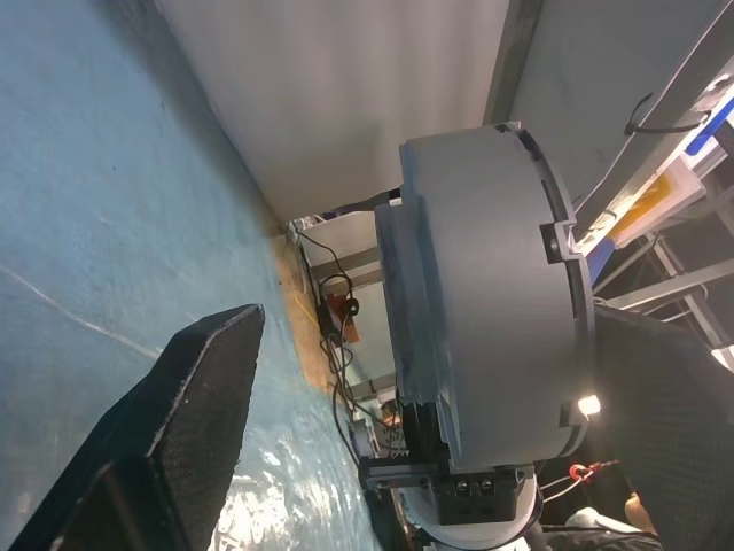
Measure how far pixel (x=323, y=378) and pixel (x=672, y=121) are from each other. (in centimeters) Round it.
Pixel (x=672, y=121) lies at a distance from pixel (x=323, y=378) of about 59 cm.
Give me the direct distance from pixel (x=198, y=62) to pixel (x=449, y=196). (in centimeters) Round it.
Pixel (x=198, y=62) and pixel (x=449, y=196) are 61 cm apart.
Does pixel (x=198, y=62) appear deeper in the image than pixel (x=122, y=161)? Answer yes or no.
yes
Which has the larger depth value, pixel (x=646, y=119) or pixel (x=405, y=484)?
Measured from the camera, the farther of pixel (x=646, y=119) and pixel (x=405, y=484) is pixel (x=646, y=119).
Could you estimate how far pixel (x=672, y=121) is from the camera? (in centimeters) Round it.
From where the picture was taken, pixel (x=672, y=121) is about 35 cm away.
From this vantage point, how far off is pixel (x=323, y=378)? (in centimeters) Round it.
The distance between the lens and pixel (x=323, y=378) is 76 cm.
